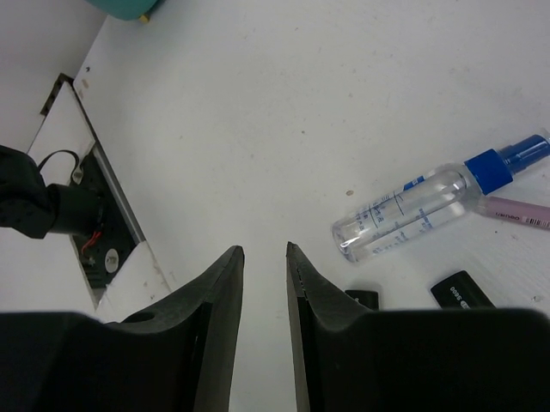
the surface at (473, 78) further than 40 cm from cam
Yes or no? no
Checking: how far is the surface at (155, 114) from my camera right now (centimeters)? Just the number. 42.1
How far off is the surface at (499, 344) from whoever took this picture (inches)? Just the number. 1.2
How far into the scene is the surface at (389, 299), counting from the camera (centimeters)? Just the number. 22.6
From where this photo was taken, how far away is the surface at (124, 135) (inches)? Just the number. 18.0
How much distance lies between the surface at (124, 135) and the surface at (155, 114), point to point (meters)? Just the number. 0.067
